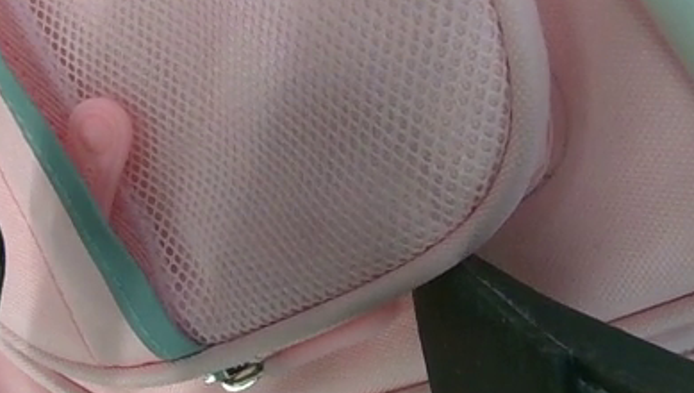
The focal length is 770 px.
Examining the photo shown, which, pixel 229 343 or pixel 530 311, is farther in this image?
pixel 229 343

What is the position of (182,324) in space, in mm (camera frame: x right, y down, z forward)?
(-32, 25, 147)

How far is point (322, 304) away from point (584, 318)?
4.7cm

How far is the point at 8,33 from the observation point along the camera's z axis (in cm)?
13.9

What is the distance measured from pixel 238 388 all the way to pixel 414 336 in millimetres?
39

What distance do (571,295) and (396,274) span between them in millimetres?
35

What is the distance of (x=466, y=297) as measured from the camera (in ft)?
0.400

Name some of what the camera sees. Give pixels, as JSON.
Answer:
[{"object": "mesh pocket", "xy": [243, 34]}]

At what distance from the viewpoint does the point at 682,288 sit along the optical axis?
0.146m

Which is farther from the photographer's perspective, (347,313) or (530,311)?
(347,313)

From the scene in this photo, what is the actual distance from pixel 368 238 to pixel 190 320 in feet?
0.132

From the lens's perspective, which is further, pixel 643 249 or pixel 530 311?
pixel 643 249

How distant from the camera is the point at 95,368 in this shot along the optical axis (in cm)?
15.9

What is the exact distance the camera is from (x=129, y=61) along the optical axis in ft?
0.442

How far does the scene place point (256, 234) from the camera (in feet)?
0.451

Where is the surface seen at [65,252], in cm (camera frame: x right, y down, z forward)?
(-5.8, 1.2, 15.3)

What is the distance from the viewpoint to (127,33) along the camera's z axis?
5.25 inches

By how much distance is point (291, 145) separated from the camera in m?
0.131
